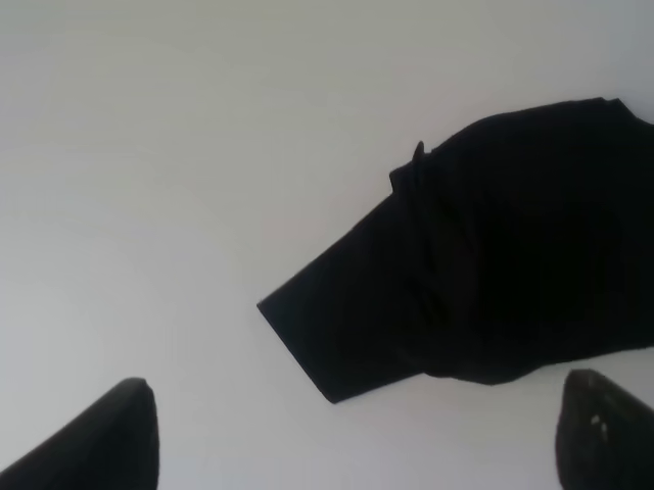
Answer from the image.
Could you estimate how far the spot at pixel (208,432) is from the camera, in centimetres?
39.3 centimeters.

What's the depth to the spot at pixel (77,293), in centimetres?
39.8 centimeters.

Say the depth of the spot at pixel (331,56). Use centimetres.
44.0 centimeters.

